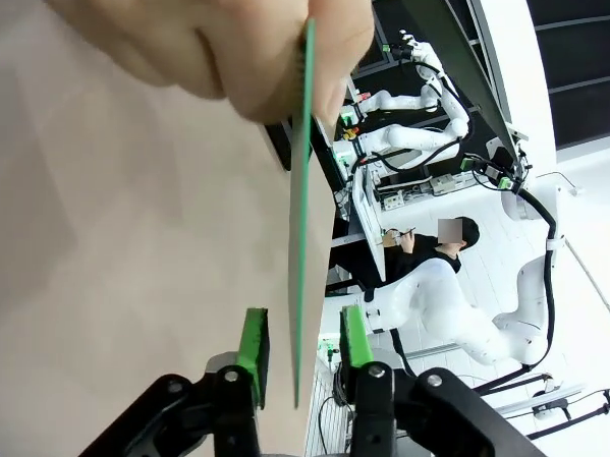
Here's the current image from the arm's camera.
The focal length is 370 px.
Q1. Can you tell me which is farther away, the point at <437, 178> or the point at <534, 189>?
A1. The point at <437, 178>

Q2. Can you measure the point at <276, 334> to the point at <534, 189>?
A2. 70.5cm

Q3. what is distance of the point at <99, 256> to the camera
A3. 22.9cm

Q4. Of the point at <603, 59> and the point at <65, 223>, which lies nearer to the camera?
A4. The point at <65, 223>

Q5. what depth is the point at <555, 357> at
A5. 233.0cm

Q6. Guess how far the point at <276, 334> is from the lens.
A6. 44.8cm

